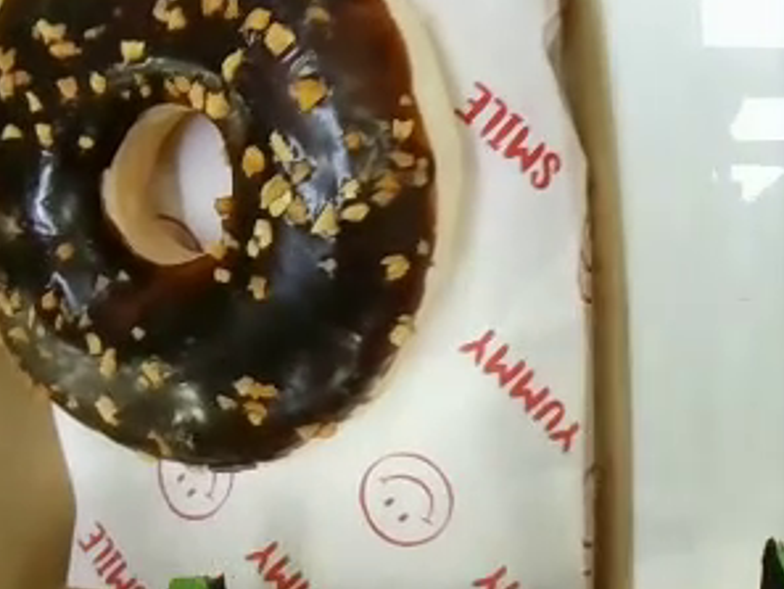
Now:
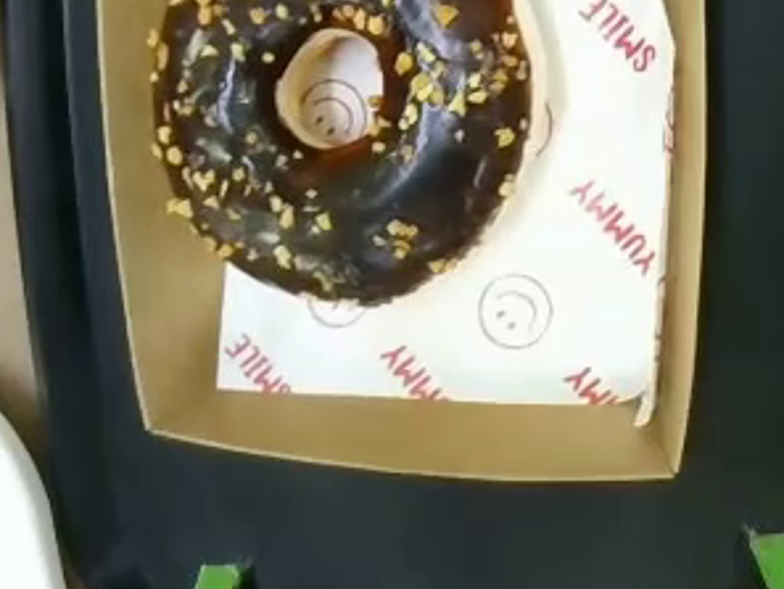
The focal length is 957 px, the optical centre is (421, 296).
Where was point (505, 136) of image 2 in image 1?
moved
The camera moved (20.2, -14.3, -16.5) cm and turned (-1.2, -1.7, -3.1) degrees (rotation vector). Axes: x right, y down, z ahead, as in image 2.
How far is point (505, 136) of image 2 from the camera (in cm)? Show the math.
Same point in image 1: it moved, so can't triangulate
Estimated depth ≈ 18.7 cm
